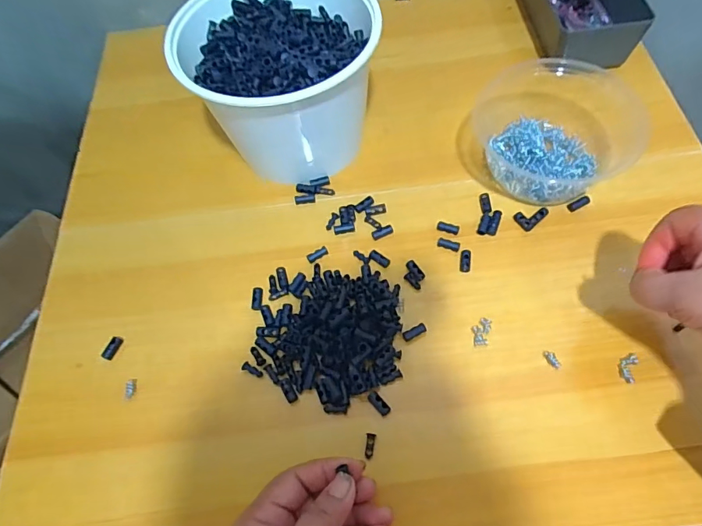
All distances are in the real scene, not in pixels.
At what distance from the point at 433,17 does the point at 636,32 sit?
0.716ft

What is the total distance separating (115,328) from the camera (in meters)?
0.39

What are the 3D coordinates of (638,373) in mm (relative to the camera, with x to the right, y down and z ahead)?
(208, 80, 321)

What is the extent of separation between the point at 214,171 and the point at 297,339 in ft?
0.64

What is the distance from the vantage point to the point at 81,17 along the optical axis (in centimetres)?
57.8

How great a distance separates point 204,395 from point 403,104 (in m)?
0.33

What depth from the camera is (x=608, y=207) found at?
15.71 inches

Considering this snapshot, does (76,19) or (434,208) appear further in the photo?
(76,19)

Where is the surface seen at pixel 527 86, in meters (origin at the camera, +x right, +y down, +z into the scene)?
(0.180, -0.177, 0.481)

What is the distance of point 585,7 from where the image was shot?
0.52m

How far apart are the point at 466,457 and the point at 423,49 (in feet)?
1.43

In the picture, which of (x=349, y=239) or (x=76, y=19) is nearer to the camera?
(x=349, y=239)

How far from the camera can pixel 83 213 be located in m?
0.44

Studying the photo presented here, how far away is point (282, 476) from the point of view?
28.2 cm

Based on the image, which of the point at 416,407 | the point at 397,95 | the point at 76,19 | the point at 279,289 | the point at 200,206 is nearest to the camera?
the point at 416,407

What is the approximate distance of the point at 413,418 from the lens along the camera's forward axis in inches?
12.97

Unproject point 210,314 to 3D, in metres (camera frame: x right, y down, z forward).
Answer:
(-0.114, 0.043, 0.389)

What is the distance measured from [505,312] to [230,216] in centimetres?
25.5

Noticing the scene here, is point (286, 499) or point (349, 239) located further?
point (349, 239)

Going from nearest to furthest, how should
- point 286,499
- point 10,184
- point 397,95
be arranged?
point 286,499 < point 397,95 < point 10,184

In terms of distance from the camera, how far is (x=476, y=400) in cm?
33.1

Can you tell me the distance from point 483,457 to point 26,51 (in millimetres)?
670

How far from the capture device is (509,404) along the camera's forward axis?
326 mm
